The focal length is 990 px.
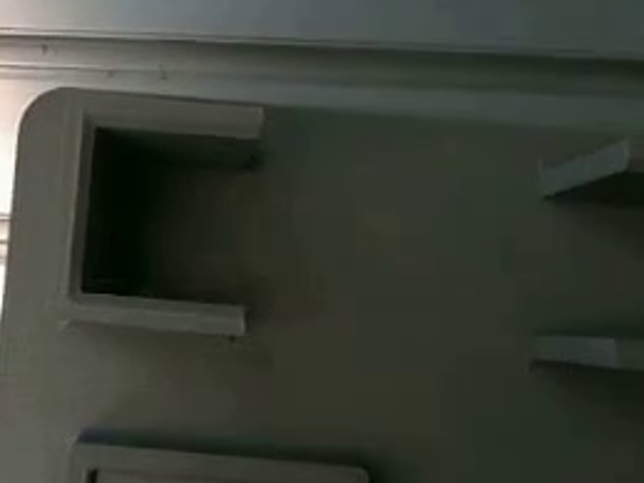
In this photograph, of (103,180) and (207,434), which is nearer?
(103,180)

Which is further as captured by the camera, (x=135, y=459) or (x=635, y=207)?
(x=635, y=207)

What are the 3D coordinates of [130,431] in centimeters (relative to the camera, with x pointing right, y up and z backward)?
(-3.9, -3.9, -19.6)

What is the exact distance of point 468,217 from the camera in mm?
209

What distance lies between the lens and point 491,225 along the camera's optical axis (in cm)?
21.0

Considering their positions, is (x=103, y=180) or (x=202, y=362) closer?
(x=103, y=180)

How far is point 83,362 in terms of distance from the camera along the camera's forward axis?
195 millimetres

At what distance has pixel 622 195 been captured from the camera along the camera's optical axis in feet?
0.66

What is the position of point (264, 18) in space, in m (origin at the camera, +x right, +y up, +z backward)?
(-0.013, 0.048, -0.213)

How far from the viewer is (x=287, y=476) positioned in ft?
0.63

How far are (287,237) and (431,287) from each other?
1.23 inches

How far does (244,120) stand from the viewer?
0.17 meters

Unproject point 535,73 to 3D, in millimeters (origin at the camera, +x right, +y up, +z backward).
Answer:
(45, 36, -221)

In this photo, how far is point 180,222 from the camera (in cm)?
20.0

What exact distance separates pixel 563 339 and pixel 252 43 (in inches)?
3.45

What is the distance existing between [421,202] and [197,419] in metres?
0.06

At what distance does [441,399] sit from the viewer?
0.21 metres

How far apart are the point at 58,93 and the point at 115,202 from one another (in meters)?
0.03

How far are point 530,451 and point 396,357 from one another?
33mm

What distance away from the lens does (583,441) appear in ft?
0.69
